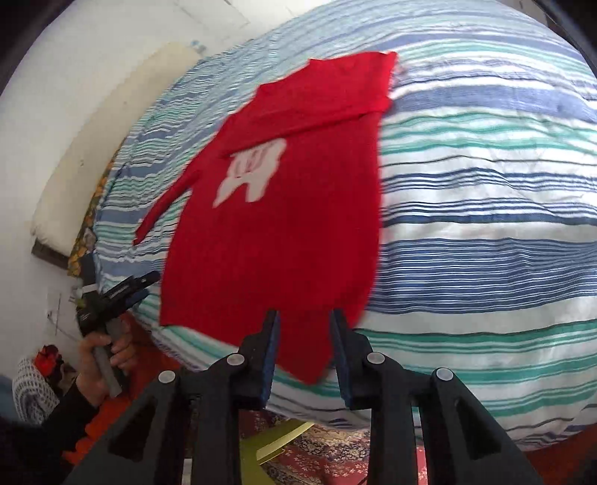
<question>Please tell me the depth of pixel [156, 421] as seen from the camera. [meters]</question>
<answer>about 0.044 m</answer>
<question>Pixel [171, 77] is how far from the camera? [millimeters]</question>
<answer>about 955 mm</answer>
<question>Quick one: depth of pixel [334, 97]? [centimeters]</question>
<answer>about 25.0 cm</answer>
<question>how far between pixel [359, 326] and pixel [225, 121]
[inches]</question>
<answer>about 20.0 in</answer>
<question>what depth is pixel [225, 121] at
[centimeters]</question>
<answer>about 44.5 cm</answer>
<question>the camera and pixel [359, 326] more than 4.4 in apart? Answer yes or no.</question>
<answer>yes</answer>
